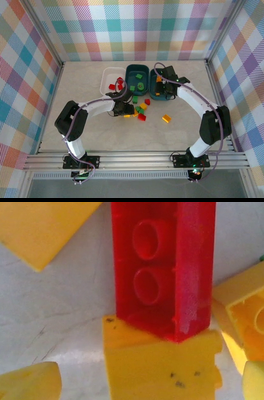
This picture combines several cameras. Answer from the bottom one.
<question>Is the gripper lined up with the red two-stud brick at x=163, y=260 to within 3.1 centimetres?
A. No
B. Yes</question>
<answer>A.</answer>
